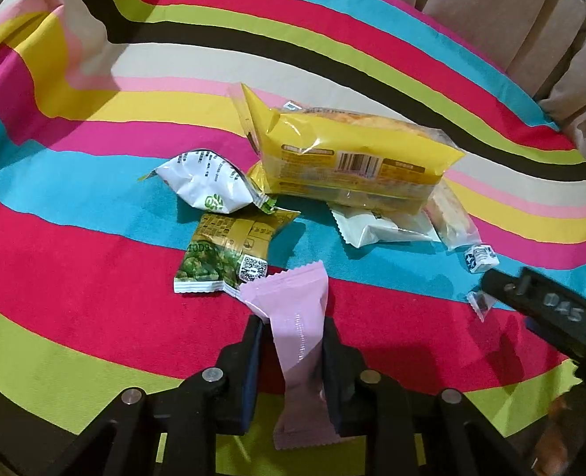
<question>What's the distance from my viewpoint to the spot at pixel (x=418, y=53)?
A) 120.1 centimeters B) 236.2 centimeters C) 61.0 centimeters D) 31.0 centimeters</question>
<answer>D</answer>
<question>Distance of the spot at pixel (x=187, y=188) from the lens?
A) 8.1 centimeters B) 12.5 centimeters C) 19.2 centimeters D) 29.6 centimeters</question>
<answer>B</answer>
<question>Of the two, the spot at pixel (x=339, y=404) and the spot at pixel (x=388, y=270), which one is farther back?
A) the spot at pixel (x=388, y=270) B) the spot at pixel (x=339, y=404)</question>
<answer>A</answer>
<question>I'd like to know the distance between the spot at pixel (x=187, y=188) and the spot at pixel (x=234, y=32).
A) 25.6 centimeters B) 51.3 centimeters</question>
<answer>A</answer>
